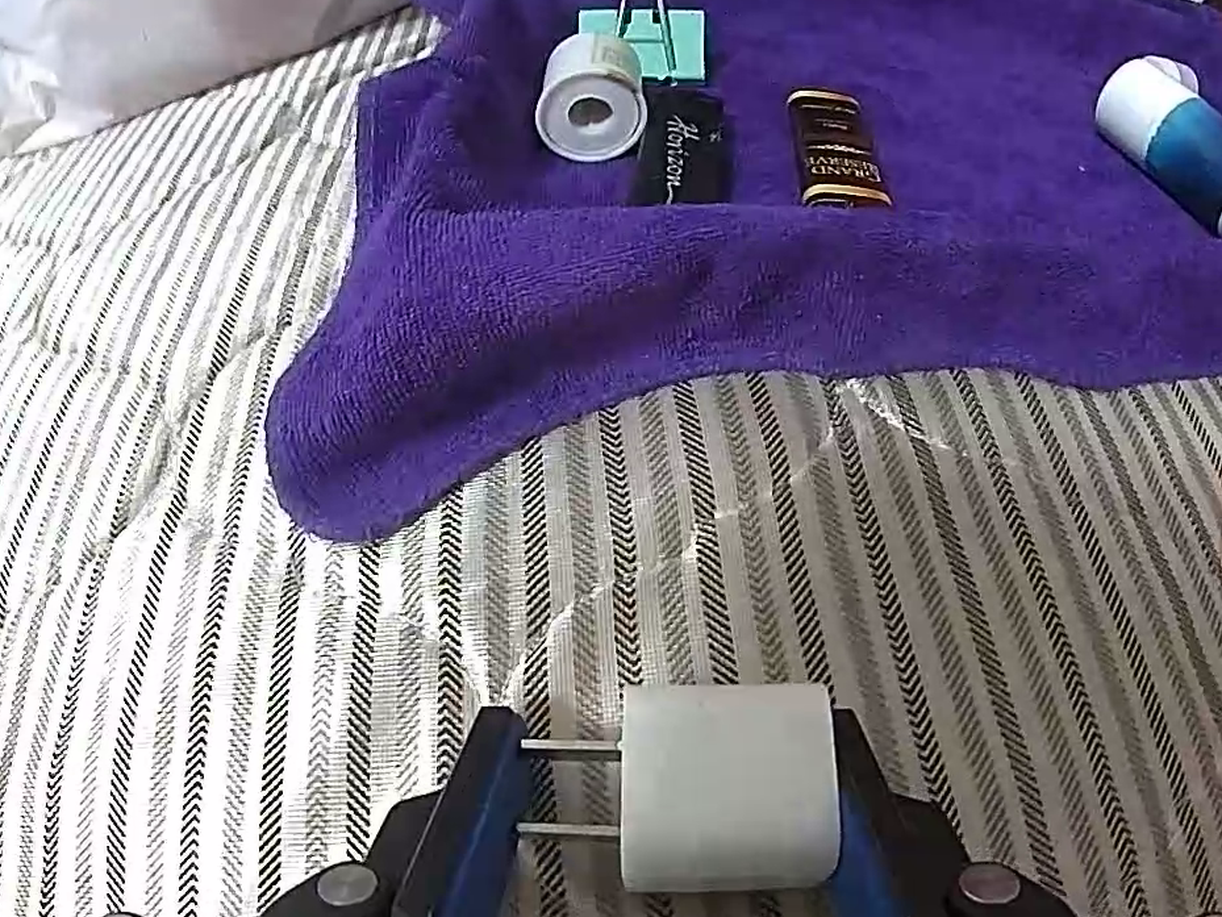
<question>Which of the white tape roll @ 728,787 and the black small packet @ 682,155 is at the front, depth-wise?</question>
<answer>The white tape roll</answer>
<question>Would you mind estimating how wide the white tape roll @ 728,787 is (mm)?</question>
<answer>27 millimetres</answer>
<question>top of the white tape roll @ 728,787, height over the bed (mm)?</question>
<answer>26 millimetres</answer>
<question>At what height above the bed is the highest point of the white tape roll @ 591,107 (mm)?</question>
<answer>33 millimetres</answer>
